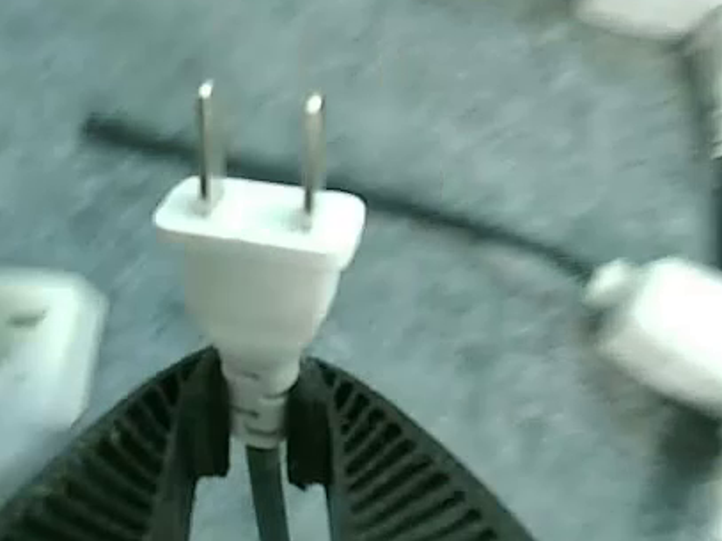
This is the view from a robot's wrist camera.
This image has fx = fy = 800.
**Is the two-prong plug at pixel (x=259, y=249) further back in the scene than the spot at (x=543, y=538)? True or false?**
False.

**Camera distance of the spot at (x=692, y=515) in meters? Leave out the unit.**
0.186

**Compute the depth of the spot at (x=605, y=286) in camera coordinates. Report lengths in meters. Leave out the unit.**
0.185

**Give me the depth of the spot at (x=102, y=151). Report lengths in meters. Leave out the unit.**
0.195

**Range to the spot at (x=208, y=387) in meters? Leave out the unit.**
0.113

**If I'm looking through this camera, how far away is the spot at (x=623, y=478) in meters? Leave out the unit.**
0.186

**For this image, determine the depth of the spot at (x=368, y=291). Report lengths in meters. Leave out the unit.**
0.193

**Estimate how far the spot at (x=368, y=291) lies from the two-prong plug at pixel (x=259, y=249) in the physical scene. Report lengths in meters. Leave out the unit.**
0.105

